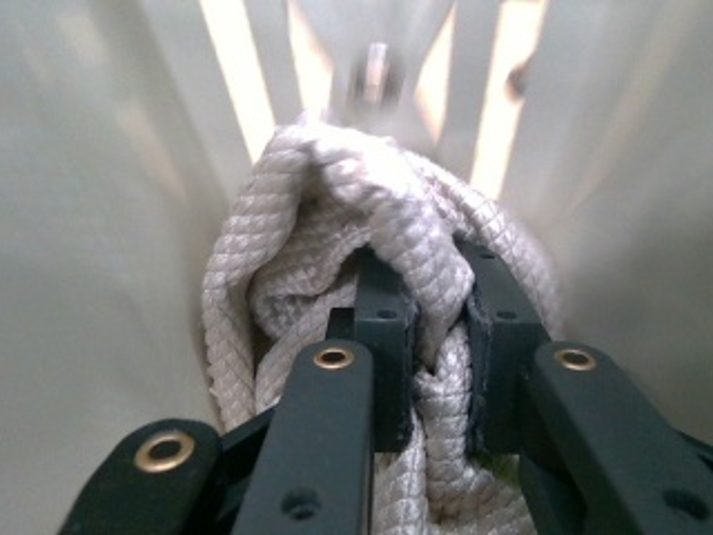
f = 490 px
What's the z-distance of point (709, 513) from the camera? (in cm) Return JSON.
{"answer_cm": 4.4}
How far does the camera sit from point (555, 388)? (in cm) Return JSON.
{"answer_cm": 6.3}
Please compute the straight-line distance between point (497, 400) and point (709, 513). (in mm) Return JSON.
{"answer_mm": 36}
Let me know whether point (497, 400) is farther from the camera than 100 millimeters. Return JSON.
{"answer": false}
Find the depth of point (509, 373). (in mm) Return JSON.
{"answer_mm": 77}
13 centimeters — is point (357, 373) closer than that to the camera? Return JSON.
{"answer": true}
